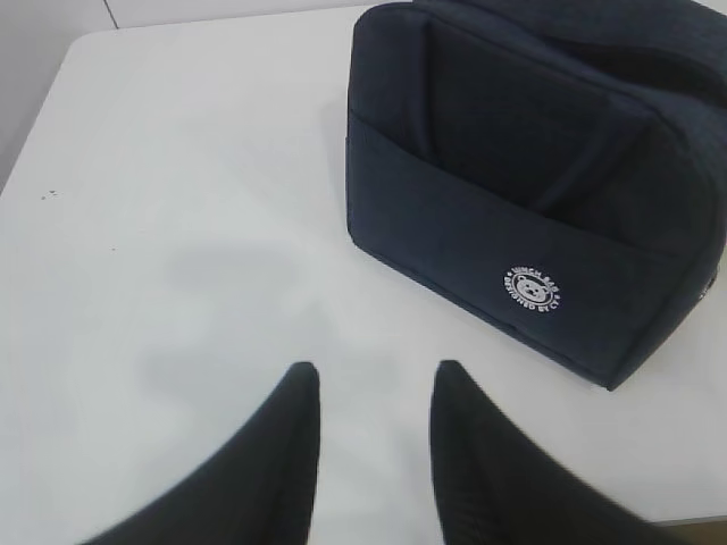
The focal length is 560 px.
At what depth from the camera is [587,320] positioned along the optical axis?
12.35 inches

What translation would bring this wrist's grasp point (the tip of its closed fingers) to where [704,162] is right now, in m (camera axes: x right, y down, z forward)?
(0.131, -0.067, 0.099)

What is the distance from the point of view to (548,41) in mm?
266

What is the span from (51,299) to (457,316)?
301 millimetres

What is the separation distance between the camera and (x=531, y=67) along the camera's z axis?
0.250m

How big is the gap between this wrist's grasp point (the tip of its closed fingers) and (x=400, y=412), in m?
0.240

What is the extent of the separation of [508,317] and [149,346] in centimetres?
24.5

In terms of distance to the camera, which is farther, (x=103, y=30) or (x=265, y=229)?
(x=103, y=30)

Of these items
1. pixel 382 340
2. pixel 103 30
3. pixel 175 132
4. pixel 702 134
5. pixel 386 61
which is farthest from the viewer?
pixel 103 30

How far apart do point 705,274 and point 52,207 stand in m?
0.480

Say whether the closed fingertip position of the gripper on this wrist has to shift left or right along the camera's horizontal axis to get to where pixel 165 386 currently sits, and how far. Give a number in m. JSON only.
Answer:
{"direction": "left", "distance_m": 0.134}

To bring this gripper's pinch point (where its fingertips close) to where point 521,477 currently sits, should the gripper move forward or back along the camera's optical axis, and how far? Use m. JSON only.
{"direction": "back", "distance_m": 0.045}

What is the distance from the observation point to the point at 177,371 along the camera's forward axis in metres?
0.378

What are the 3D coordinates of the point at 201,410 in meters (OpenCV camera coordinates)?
(-0.104, 0.100, 0.360)

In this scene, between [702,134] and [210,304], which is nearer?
[702,134]

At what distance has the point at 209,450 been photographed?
344mm

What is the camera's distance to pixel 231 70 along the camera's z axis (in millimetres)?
590

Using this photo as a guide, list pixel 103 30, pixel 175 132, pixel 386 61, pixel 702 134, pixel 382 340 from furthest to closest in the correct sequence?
pixel 103 30
pixel 175 132
pixel 382 340
pixel 386 61
pixel 702 134

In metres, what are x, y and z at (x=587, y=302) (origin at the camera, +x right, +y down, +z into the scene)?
(0.121, 0.026, 0.304)

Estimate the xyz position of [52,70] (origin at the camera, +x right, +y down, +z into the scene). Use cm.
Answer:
(-35.0, -20.6, 63.5)

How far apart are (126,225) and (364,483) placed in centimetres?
28.6

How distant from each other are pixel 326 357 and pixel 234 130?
10.28 inches

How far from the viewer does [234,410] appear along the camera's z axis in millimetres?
358

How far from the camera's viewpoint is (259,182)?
19.08 inches

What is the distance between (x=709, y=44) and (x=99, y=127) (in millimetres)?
505

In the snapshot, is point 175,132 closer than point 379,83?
No

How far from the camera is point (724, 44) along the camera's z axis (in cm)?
25.7
